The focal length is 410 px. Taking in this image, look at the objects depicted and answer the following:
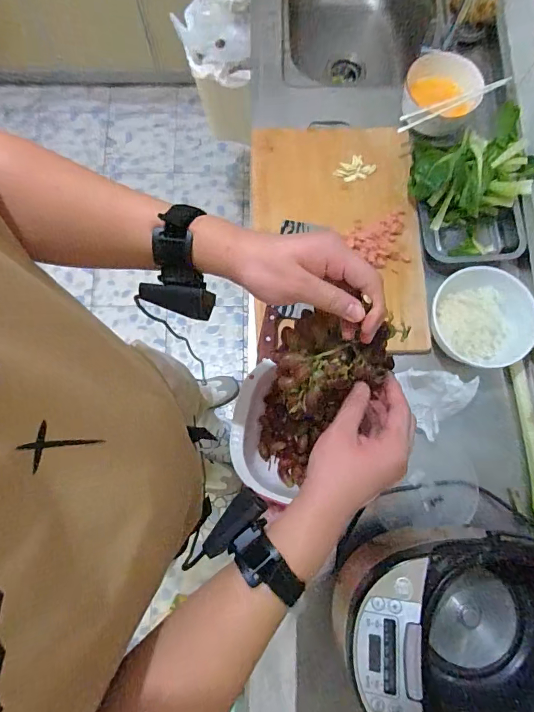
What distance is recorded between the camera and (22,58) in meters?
1.686

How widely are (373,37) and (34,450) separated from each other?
5.234 feet

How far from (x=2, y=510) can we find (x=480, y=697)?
679 mm

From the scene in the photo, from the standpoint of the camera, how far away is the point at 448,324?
0.747 metres

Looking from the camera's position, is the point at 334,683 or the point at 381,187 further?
the point at 381,187

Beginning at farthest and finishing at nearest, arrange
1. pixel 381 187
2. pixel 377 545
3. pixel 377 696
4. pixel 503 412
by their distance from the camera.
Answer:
pixel 381 187
pixel 503 412
pixel 377 545
pixel 377 696

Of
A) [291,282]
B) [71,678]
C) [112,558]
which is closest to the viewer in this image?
[71,678]

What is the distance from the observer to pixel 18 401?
22.1cm

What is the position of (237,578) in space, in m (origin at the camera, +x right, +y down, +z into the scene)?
(-0.027, 0.201, 0.364)

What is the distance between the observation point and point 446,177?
779 mm

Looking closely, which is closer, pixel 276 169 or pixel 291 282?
pixel 291 282

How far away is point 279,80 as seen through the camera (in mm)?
962

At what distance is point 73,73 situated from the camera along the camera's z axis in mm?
1791

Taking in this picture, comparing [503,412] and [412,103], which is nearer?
[503,412]

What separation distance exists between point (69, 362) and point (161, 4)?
5.851ft

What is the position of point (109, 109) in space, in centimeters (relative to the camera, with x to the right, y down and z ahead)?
(-69.6, -109.1, 183.7)

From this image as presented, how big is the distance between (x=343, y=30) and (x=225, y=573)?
1577 mm

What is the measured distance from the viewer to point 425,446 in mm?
749

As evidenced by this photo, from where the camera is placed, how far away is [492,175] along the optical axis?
0.790m

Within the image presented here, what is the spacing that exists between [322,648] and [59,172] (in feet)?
2.601

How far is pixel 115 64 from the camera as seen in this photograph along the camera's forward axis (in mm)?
1757

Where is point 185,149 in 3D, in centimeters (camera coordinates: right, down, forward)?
(-36.6, -92.6, 186.1)

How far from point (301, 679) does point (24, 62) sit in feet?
7.504
